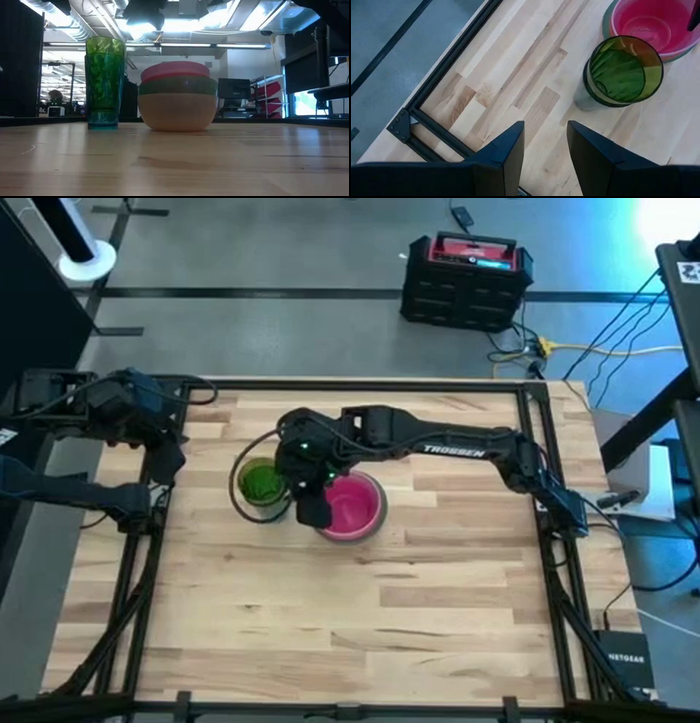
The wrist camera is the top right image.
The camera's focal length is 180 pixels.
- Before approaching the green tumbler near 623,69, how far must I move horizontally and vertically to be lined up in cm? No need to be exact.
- For a straight-on approach to the green tumbler near 623,69, shift the end effector 13 cm to the right and 1 cm up.
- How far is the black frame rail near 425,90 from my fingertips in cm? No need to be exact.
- The separation between the fingertips and the black frame rail near 425,90 measures 42 cm.
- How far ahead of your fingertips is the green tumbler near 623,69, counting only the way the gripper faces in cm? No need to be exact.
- Along where the gripper points, the separation between its tips and the green tumbler near 623,69 is 16 cm.
